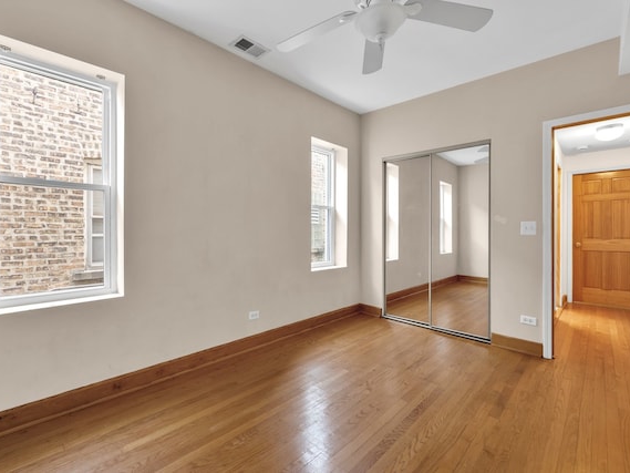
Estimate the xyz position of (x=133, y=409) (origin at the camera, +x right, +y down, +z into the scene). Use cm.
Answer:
(-128, 121, 215)

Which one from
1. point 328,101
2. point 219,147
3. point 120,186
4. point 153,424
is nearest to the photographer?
point 153,424

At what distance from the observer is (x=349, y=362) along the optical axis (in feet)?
9.74

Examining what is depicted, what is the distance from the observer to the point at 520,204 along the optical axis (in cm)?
331

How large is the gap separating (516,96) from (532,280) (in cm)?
192

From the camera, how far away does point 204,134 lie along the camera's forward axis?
283 centimetres

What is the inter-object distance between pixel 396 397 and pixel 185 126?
9.21ft

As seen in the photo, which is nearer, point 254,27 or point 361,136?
point 254,27

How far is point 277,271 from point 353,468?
7.00 feet

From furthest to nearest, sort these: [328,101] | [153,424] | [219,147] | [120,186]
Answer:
[328,101], [219,147], [120,186], [153,424]

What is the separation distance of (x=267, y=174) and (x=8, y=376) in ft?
8.40

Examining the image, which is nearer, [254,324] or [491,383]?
[491,383]

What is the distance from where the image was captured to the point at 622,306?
4.94 metres

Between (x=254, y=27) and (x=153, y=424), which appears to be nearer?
(x=153, y=424)

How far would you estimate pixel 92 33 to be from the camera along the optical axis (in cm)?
220

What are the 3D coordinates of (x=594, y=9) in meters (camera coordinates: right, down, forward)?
(2.12, -1.73, 2.45)

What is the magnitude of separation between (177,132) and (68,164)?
84 cm

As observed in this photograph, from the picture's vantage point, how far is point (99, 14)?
2.23m

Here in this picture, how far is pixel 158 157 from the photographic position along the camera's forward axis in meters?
2.54

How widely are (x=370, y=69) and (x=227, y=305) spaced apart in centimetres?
243

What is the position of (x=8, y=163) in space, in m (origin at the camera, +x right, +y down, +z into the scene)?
(-2.00, -0.48, 1.98)

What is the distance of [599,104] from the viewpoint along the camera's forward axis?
2.91 metres

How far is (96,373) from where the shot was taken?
2229 mm
